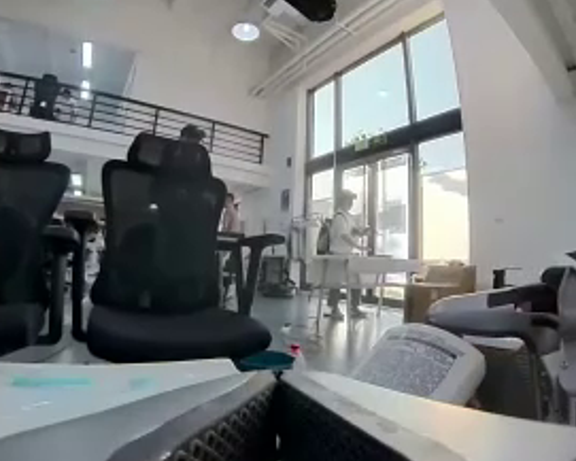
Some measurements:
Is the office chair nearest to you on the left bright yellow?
No, that chair is black.
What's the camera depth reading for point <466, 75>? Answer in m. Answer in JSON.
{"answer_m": 3.68}
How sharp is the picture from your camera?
The picture is rather soft and blurry, with little fine detail.
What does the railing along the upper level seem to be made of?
Dark painted metal
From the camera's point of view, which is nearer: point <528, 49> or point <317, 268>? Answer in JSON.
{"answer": "point <528, 49>"}
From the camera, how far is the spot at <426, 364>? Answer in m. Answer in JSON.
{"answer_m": 0.23}
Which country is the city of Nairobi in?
Kenya
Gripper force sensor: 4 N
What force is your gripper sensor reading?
Your gripper force sensor reads 4 N.
